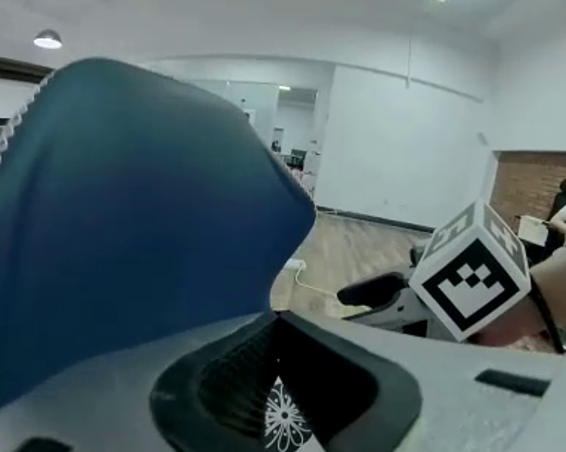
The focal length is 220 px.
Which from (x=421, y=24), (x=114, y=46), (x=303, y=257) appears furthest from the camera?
(x=114, y=46)

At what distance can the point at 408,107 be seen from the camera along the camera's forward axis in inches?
106.89

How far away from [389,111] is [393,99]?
0.188m

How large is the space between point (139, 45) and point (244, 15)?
208.7 centimetres

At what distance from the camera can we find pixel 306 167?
14.281 feet

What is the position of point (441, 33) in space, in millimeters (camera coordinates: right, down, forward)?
(2419, -2792, 2226)

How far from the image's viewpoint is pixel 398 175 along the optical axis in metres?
3.058

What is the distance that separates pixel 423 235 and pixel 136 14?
632.1 cm

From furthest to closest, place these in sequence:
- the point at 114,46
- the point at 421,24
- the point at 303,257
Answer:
the point at 114,46, the point at 421,24, the point at 303,257

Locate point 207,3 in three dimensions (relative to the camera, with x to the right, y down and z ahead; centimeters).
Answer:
(-120.4, -360.4, 249.8)

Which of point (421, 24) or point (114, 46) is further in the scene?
point (114, 46)

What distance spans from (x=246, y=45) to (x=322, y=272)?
10.994 ft

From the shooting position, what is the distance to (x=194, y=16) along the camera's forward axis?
8.524ft

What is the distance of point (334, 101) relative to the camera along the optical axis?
9.357ft

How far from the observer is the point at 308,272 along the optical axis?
5.233 feet

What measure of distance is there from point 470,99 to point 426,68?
847 mm

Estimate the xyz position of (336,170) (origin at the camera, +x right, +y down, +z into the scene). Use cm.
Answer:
(78.8, -80.7, 317.5)

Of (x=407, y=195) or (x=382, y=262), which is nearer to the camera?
(x=382, y=262)

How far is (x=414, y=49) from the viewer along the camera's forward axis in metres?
2.394

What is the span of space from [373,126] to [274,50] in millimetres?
1831

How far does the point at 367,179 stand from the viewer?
10.323 ft

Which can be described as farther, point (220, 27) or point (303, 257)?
point (220, 27)

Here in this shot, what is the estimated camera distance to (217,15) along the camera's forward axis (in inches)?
101.05
